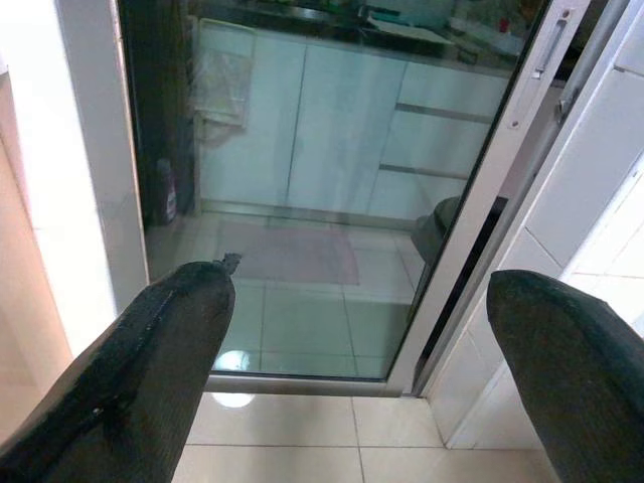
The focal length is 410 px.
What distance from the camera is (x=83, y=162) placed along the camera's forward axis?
1.521 ft

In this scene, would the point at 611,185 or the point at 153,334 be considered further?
the point at 611,185

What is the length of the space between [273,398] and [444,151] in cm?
66.7

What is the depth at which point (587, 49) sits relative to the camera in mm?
610

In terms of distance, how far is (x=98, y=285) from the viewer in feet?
1.865

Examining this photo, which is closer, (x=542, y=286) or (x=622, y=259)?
(x=542, y=286)

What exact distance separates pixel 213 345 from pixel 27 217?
52.0 centimetres

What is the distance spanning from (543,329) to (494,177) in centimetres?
68.1

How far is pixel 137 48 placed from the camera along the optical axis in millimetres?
562

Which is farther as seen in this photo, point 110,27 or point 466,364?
point 466,364

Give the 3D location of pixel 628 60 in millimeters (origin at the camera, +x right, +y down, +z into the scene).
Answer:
(421, -250, 568)

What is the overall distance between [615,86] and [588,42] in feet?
0.271

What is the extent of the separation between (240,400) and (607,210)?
80.8 cm

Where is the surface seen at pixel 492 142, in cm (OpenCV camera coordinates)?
(27.3, -16.1, 66.5)

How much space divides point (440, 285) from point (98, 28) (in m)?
0.707

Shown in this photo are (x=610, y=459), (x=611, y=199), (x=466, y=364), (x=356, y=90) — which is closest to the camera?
(x=610, y=459)

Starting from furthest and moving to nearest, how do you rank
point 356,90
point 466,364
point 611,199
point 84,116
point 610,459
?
point 466,364 > point 356,90 > point 611,199 > point 84,116 > point 610,459

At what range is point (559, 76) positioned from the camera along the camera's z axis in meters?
0.642

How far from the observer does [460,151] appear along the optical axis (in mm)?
699

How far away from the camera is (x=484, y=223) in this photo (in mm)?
795

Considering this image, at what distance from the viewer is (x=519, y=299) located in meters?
0.088

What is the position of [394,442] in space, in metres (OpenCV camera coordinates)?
(0.160, 0.454, 0.930)

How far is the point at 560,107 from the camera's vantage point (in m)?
0.651
